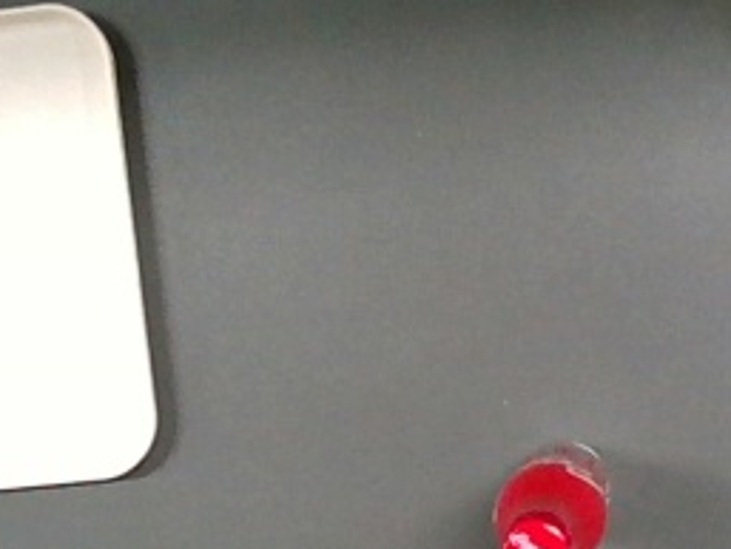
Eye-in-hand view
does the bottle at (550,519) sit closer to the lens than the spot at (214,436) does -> Yes
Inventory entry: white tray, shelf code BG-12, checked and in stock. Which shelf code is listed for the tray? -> BG-12
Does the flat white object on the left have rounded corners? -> Yes, it does.
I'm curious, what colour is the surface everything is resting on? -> The surface is dark grey.
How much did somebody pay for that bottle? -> I can't tell what the bottle cost from the photo.
